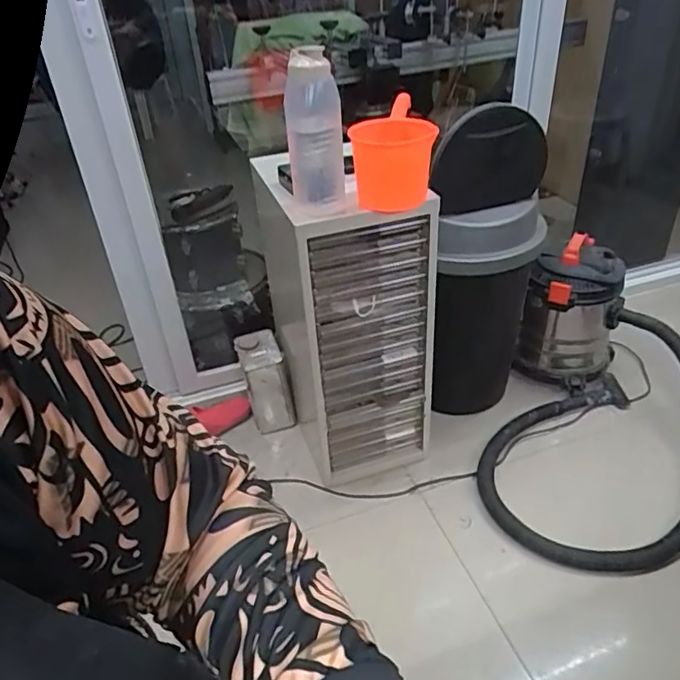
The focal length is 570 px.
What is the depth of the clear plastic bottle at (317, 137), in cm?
101.1
